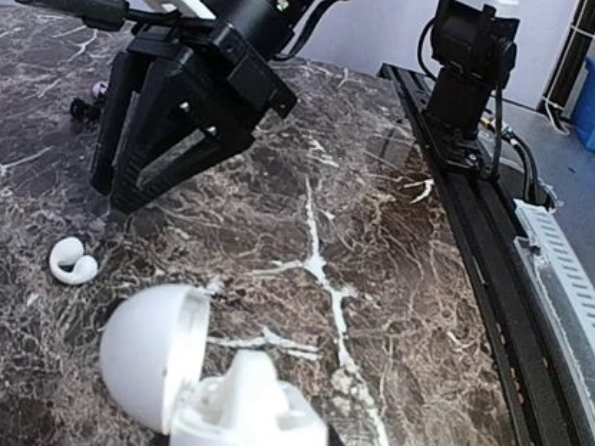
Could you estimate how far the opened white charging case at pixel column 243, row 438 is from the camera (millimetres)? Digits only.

61

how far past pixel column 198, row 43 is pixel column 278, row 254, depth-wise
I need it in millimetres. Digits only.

79

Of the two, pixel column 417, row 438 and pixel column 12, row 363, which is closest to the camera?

pixel column 12, row 363

